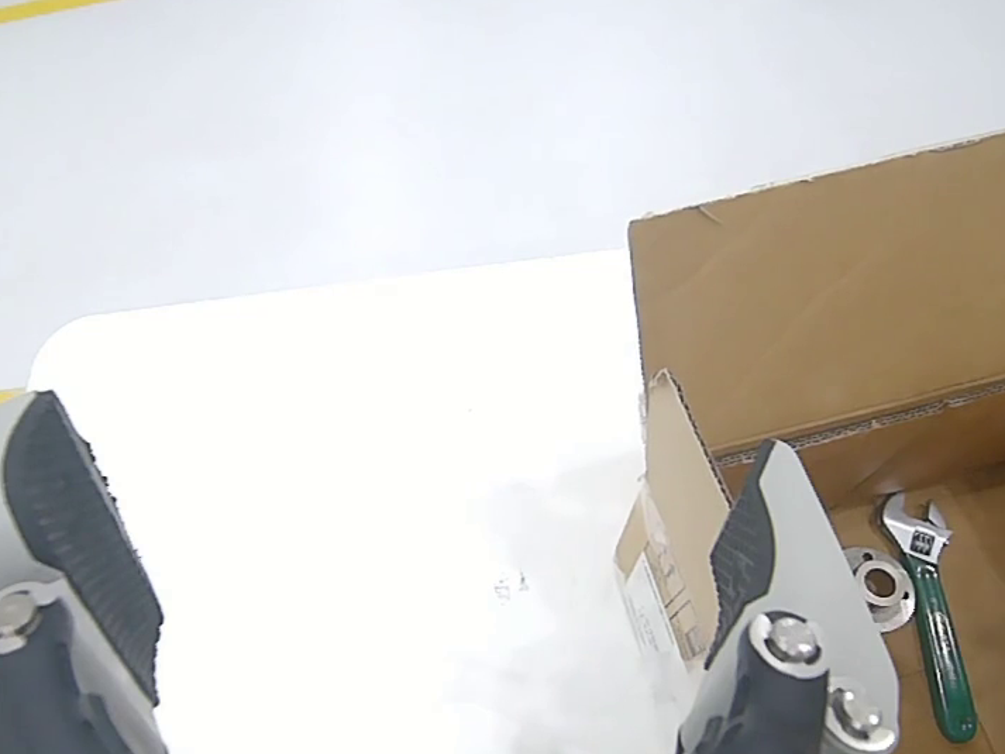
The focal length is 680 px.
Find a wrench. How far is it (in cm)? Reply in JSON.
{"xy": [922, 540], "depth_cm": 43.4}
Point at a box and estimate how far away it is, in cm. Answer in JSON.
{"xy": [978, 329], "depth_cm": 31.0}
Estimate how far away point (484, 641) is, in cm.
45.2
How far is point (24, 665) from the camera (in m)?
0.076
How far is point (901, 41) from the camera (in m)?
1.551
